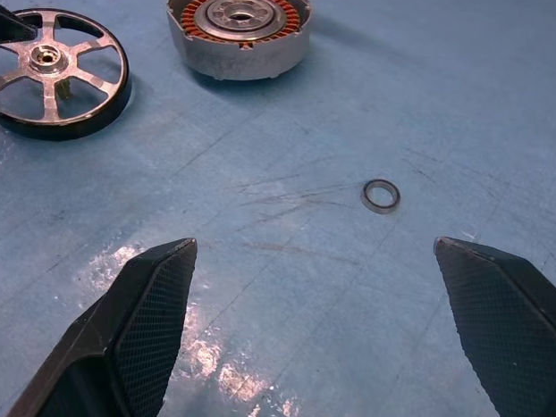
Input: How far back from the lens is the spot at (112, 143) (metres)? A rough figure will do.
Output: Approximately 0.21 m
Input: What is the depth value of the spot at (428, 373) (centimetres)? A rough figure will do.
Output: Approximately 15 cm
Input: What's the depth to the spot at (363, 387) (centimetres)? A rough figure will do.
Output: Approximately 14 cm
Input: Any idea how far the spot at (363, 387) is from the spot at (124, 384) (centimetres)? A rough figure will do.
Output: Approximately 11 cm
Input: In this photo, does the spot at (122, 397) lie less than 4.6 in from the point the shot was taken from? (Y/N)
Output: Y
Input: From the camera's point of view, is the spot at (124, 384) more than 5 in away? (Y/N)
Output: N
